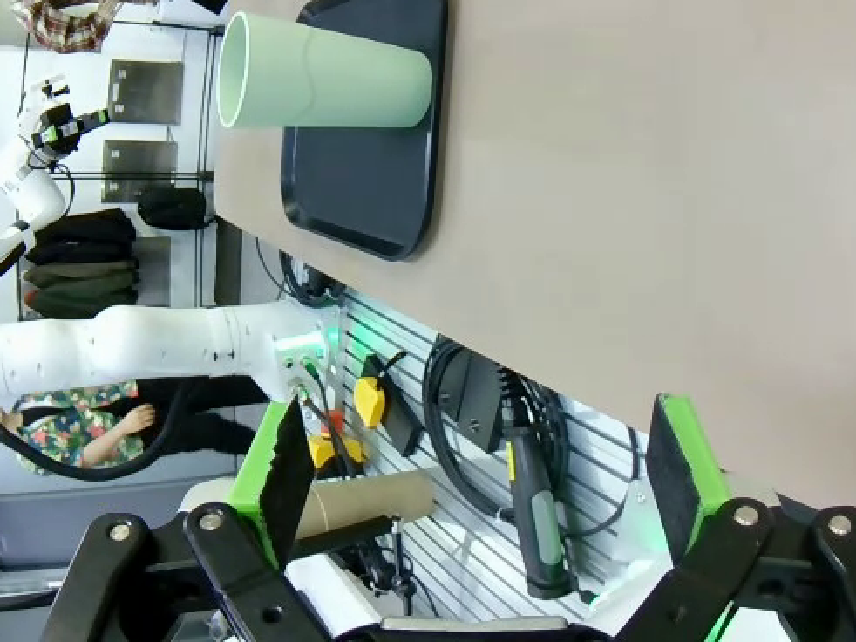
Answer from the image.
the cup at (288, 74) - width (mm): 73
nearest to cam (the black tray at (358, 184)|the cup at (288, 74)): cup
